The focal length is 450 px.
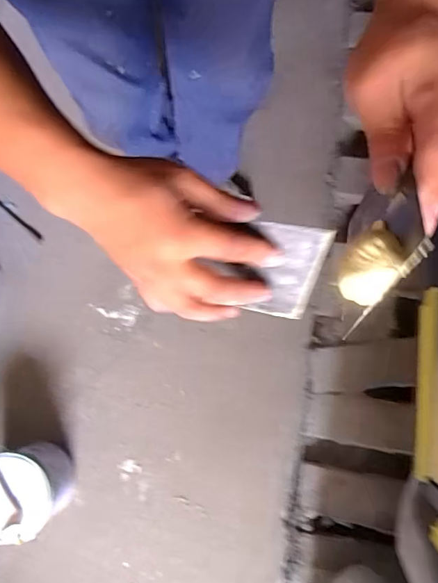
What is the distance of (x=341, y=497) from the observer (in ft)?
3.278

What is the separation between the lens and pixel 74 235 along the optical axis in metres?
1.057

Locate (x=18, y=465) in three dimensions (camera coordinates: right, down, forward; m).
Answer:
(-0.368, 0.320, 0.819)

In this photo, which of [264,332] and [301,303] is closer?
[301,303]

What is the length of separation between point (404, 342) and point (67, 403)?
2.536 ft

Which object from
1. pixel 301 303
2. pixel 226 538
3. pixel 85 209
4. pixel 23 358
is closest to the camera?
pixel 85 209

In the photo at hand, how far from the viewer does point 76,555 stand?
93.7 cm

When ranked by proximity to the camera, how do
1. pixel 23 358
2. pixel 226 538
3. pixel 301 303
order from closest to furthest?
pixel 301 303, pixel 226 538, pixel 23 358

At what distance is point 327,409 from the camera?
3.402ft

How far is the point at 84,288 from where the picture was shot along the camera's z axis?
103.7cm

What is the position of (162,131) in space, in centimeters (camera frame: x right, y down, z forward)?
(-11.2, -31.6, 88.9)

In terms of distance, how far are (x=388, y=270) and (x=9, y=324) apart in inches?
41.02

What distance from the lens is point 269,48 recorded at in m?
0.691

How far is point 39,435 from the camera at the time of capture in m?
1.061

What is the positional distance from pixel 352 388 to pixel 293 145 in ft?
2.040

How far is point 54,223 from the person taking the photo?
1060 millimetres

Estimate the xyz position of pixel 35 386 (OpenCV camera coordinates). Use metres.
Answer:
(-0.447, 0.231, 1.087)

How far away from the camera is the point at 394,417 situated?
3.415 ft

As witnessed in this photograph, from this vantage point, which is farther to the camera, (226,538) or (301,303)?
(226,538)

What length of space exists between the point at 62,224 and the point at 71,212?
79.9 cm

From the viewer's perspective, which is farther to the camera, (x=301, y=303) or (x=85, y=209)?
(x=301, y=303)

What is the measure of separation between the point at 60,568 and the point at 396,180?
1.030m

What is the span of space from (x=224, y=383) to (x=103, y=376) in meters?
0.272
